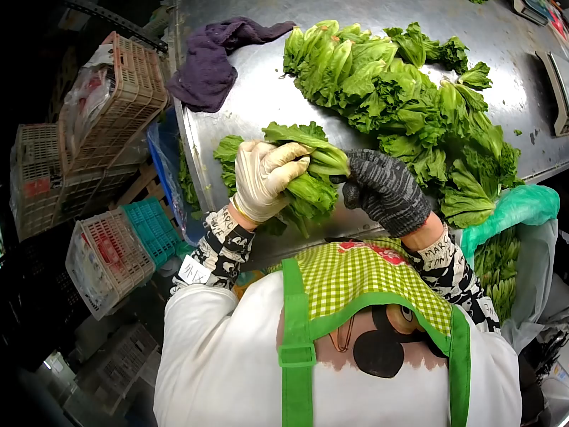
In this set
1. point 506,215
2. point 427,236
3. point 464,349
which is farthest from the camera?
point 506,215

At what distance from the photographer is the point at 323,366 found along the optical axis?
148mm

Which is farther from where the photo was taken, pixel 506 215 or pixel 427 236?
pixel 506 215

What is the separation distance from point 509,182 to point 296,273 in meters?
0.446

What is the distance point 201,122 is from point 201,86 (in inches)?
3.29

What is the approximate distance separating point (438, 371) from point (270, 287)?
0.730ft

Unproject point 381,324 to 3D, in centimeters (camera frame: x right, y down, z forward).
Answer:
(9.3, 11.1, 18.0)

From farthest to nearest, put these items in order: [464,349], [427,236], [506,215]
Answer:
[506,215], [427,236], [464,349]

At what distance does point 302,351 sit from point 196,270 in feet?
0.740

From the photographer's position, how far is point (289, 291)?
230 millimetres

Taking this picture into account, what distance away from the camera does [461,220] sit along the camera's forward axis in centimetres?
31.3

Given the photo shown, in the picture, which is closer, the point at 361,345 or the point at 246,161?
the point at 361,345

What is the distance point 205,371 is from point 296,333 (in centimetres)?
9.9

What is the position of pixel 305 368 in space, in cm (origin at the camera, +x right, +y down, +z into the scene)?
(1.3, 12.4, 14.2)

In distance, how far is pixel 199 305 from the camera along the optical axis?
25.3cm

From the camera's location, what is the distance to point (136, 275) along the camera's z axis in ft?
2.848

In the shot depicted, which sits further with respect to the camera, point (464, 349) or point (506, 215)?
point (506, 215)

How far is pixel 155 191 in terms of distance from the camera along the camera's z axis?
1.306m

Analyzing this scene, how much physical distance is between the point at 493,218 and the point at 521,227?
1.100 feet

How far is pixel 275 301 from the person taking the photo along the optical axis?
24.3 cm

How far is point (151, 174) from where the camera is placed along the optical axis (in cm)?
125.5

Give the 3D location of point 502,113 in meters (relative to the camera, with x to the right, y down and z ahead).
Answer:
(0.541, -0.265, 0.294)

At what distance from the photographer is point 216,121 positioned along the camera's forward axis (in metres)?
0.424
